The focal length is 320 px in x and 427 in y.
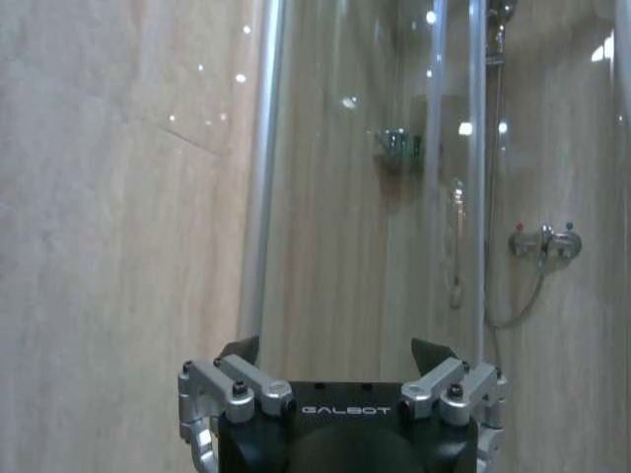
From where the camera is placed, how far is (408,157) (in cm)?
133.6

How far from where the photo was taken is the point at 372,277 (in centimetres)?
127.8

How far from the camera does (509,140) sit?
47.33 inches

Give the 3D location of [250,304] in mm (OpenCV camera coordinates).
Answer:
(-153, 106, 680)

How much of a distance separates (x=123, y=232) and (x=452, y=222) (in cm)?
51.6

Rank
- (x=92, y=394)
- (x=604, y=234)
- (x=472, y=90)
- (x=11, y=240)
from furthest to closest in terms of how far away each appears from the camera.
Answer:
1. (x=604, y=234)
2. (x=472, y=90)
3. (x=92, y=394)
4. (x=11, y=240)

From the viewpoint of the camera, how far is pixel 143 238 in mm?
518

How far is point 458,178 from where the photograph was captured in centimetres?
53.6

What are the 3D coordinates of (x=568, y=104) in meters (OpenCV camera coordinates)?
(0.856, -0.350, 1.117)

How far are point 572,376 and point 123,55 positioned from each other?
1.370 meters

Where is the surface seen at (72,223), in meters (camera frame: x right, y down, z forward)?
(-0.347, -0.016, 0.437)

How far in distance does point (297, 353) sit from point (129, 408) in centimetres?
38.3

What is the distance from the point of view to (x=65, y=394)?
433mm

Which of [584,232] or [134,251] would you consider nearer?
[134,251]

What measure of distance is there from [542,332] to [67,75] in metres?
1.355

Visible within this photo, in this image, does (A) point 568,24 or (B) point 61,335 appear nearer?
(B) point 61,335

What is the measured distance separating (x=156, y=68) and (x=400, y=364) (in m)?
1.157

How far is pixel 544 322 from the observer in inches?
43.25

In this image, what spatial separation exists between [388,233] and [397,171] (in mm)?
206

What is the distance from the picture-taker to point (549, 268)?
110.4cm

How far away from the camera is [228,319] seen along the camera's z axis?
0.664 metres

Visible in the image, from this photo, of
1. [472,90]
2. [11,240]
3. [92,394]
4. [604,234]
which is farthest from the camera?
[604,234]

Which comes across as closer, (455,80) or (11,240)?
(11,240)
